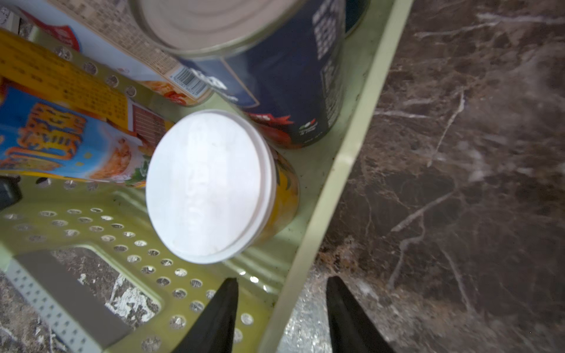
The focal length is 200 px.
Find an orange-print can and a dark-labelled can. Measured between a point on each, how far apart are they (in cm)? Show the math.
Orange-print can: at (222, 190), depth ≈ 8.6 cm
Dark-labelled can: at (262, 49), depth ≈ 5.8 cm
Difference across the image ≈ 4.5 cm
Depth difference = 8.6 − 5.8 = 2.8 cm
Distance = √(difference across the image² + depth difference²) = √(4.5² + 2.8²) = 5.3 cm
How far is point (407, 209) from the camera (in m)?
0.133
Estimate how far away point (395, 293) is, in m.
0.130
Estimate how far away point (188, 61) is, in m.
0.065
